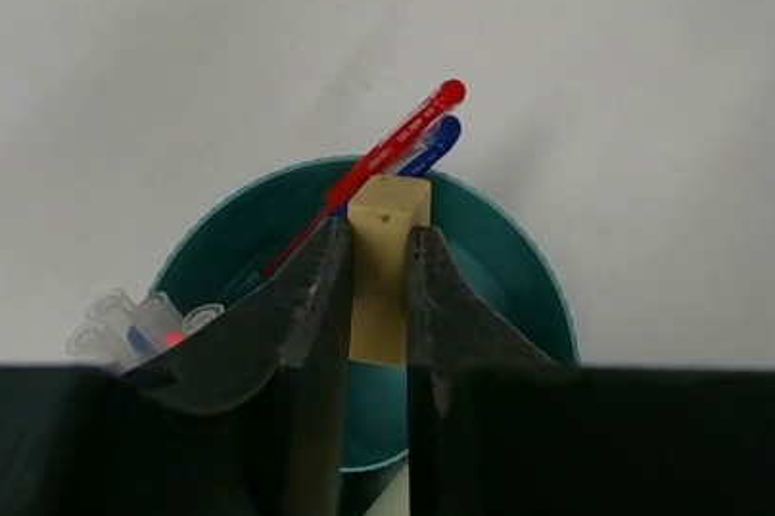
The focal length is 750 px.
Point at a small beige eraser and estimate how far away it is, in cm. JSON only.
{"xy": [388, 208], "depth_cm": 13.8}
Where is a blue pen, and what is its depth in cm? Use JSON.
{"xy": [447, 131], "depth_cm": 24.0}
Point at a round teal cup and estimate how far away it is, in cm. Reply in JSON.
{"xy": [244, 233], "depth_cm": 28.1}
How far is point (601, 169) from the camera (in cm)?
36.8
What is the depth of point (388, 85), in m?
0.382
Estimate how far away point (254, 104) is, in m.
0.376
